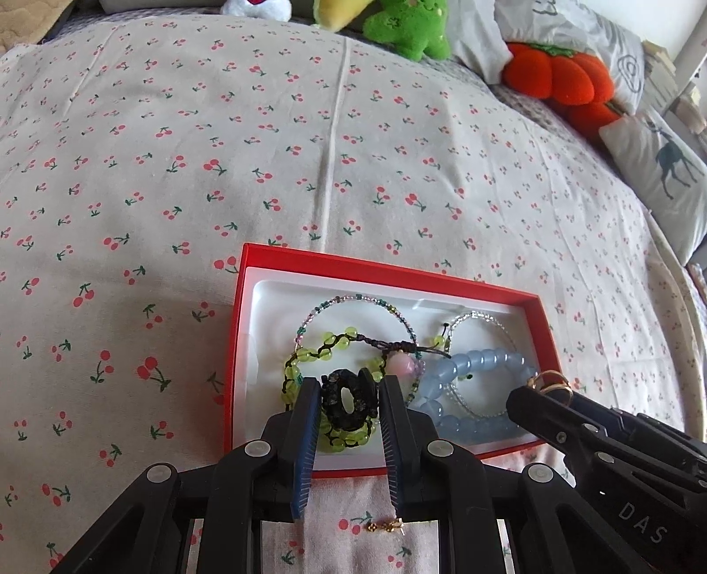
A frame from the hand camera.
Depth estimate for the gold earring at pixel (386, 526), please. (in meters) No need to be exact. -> 0.14 meters
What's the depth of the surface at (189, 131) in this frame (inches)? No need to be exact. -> 9 inches
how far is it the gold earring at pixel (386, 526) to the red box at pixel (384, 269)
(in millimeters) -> 138 millimeters
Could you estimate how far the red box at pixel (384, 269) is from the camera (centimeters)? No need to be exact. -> 15 centimeters
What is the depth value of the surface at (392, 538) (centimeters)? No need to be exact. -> 14 centimeters
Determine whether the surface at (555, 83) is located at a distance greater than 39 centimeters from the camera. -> yes
